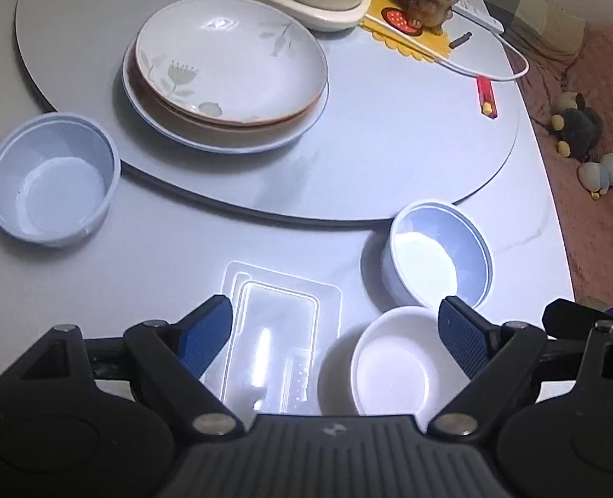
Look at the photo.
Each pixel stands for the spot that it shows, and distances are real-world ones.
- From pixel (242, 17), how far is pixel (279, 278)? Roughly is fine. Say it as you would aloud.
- Eleven inches
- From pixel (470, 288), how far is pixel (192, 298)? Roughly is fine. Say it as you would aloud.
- Eleven inches
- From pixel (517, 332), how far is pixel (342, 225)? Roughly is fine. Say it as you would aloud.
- Eleven inches
